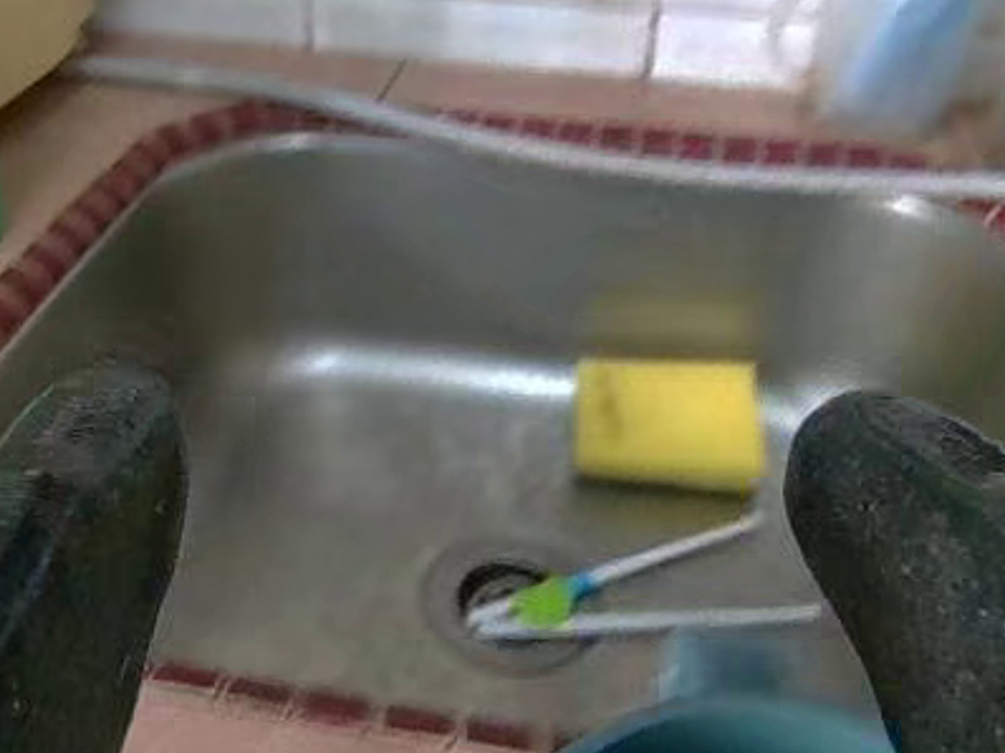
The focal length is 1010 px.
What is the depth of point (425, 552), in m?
0.502
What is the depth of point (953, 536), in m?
0.076
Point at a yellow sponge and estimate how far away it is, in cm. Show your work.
Position in the image: (655, 420)
Edges: (576, 424), (757, 427)
Size in pixels = sqrt((757 - 576)**2 + (427 - 424)**2) = 181 px
Physical size ~ 9.4 cm
Depth = focal length * physical size / size in pixels = 1010 * 9.4 / 181 = 52.5 cm
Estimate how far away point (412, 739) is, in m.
0.238
